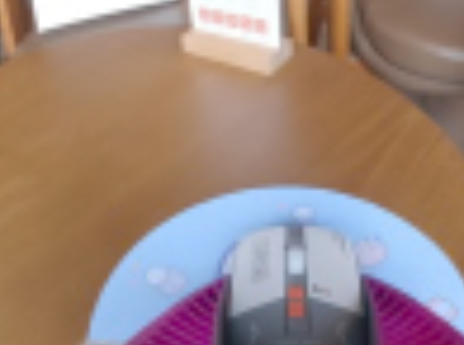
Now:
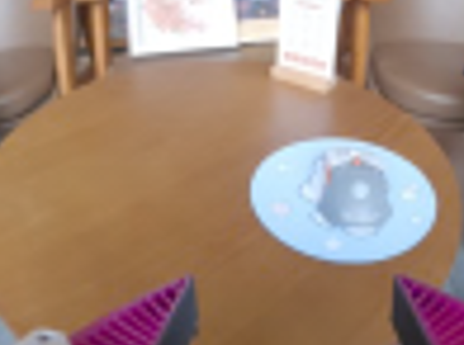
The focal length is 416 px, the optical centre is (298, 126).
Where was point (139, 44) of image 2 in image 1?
[47, 15]
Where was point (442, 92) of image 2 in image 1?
[463, 46]
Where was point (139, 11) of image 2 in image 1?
out of view
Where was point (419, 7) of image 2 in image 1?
out of view
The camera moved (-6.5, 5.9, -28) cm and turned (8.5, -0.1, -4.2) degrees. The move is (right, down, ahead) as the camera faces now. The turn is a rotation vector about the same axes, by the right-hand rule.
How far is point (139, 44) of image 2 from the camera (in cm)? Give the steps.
Same point in image 1: (47, 15)
Lens distortion: too large to triangulate
Depth by eye ≈ 97.3 cm
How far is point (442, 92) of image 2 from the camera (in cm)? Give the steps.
Same point in image 1: (463, 46)
Lens distortion: too large to triangulate
Depth by eye ≈ 92.6 cm
